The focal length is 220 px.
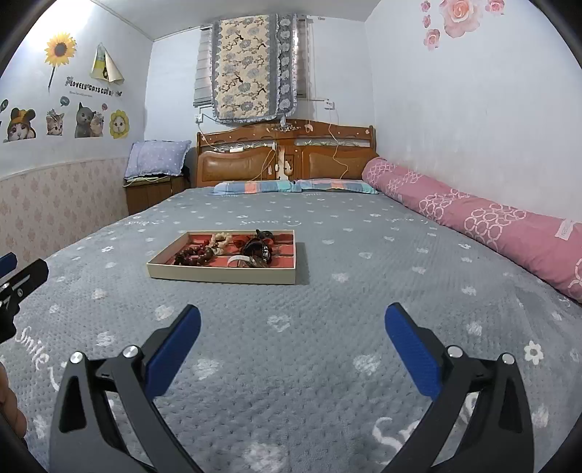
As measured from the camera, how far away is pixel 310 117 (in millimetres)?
2009

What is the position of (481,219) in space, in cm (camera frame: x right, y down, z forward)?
(69.3, -6.9, 59.9)

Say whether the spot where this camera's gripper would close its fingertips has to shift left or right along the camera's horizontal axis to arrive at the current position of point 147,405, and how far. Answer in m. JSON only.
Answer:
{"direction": "left", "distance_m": 0.042}

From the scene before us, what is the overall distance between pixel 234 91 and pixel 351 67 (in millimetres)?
1265

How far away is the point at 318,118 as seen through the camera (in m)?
2.012

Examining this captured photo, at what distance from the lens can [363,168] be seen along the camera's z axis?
1962 mm

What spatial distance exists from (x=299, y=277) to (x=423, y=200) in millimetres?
900

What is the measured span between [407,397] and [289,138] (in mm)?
2211

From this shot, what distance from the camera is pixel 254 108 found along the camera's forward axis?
189.8 cm

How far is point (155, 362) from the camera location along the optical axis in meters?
0.062

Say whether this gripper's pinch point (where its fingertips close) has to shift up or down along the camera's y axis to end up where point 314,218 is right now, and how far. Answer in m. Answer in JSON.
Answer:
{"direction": "up", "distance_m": 0.123}

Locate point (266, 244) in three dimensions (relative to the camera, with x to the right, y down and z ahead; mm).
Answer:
(-61, 13, 542)

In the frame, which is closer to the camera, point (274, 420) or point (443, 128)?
point (274, 420)

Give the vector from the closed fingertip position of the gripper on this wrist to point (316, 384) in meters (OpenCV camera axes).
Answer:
(0.027, 0.127, 0.083)

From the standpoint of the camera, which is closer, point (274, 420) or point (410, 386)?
point (274, 420)

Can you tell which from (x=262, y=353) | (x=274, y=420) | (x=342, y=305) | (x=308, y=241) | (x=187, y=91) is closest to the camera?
(x=274, y=420)

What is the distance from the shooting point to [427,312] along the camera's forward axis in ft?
1.036

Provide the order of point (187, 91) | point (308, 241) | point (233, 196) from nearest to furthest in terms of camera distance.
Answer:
point (308, 241) → point (233, 196) → point (187, 91)

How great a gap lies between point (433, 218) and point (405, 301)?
760mm

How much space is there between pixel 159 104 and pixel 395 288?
9.118ft

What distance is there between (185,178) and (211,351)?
2124 mm

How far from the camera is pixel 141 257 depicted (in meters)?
0.525

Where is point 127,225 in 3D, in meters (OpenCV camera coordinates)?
(-0.766, -0.061, 0.841)

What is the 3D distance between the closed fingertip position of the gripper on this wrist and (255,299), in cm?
26.9

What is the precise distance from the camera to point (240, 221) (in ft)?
2.962

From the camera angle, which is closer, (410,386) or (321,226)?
(410,386)

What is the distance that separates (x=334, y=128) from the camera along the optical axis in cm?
201.9
